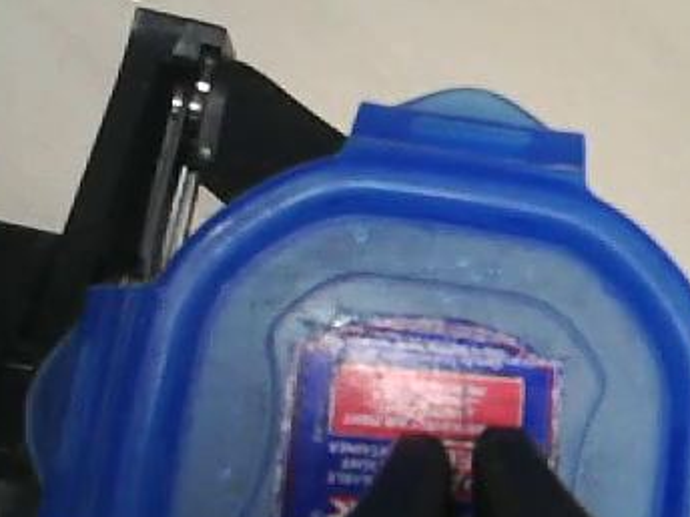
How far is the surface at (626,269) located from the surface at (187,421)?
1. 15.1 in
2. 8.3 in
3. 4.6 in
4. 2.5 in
4
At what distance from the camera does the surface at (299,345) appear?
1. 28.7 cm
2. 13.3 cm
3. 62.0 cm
2
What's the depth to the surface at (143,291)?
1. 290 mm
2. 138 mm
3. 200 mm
2
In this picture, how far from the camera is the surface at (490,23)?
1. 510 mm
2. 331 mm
2
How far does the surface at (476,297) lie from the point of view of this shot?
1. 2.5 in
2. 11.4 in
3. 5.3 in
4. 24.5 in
3
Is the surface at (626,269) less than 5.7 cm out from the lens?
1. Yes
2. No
2
